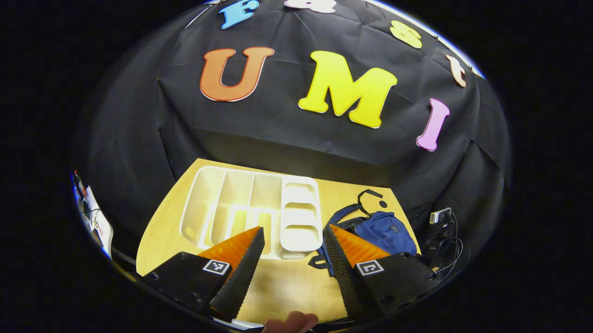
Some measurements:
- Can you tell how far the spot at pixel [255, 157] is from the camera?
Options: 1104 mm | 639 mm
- 639 mm
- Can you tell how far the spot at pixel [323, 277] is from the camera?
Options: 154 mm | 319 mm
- 319 mm
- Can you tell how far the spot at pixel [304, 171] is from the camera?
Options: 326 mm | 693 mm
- 693 mm
